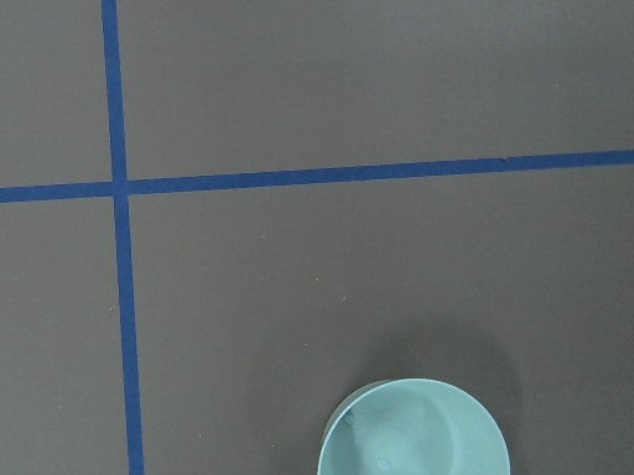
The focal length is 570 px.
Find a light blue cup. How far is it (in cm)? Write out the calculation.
Pixel: (412, 450)
Edge pixels: (321, 450), (507, 450)
Apparent size = 507 - 321 = 186 px
Physical size ≈ 11.9 cm
Depth = focal length * physical size / apparent size = 570 * 11.9 / 186 = 36.5 cm
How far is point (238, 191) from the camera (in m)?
0.397
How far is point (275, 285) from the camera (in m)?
0.398
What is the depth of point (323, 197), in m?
0.400
